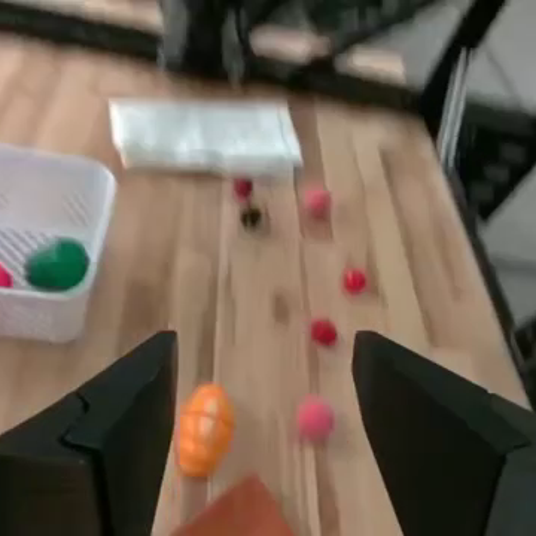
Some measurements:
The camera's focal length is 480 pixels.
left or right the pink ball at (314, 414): right
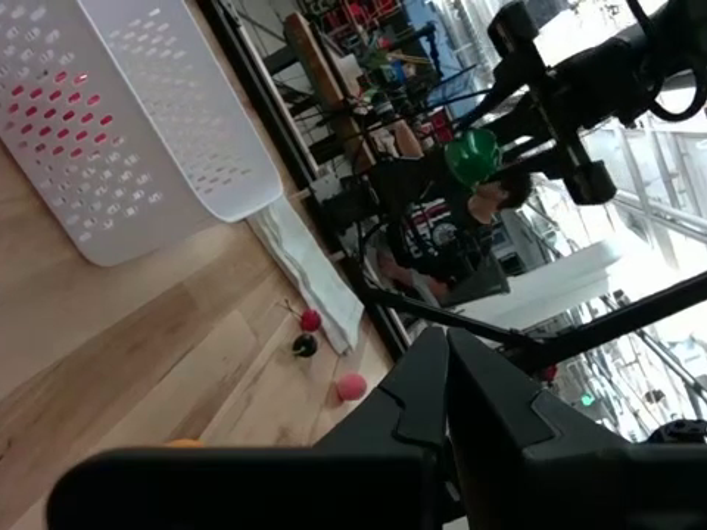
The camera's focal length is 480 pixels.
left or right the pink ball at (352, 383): left
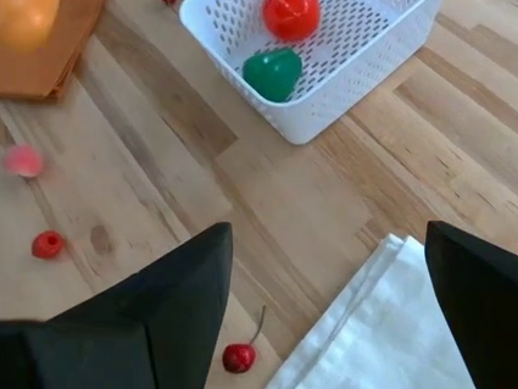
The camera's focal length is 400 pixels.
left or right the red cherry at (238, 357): left
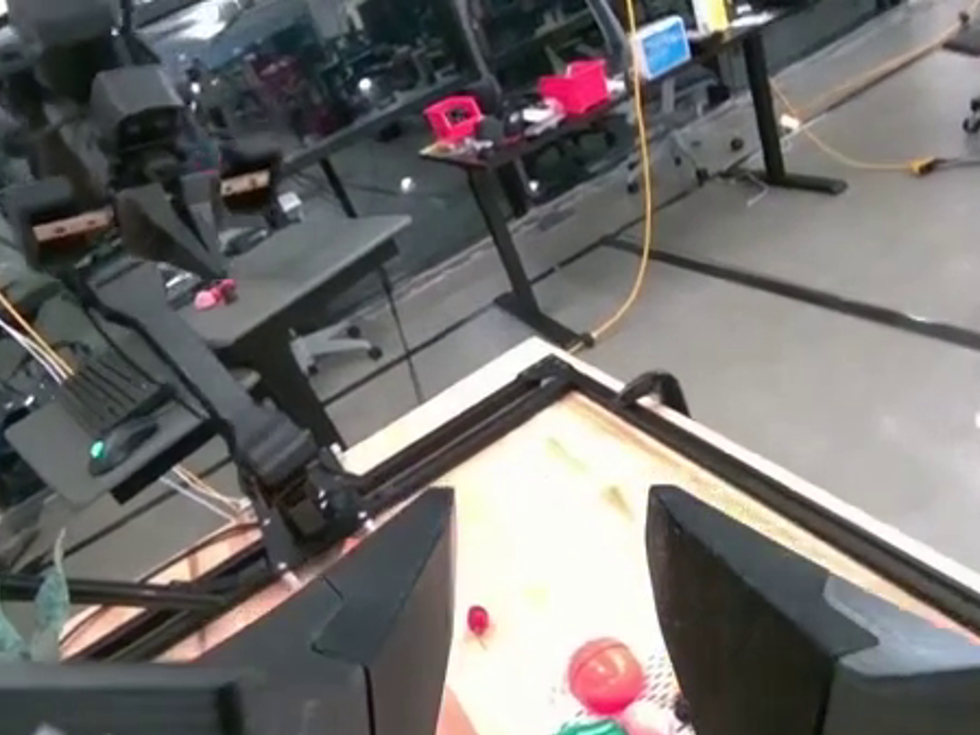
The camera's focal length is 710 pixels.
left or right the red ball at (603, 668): right
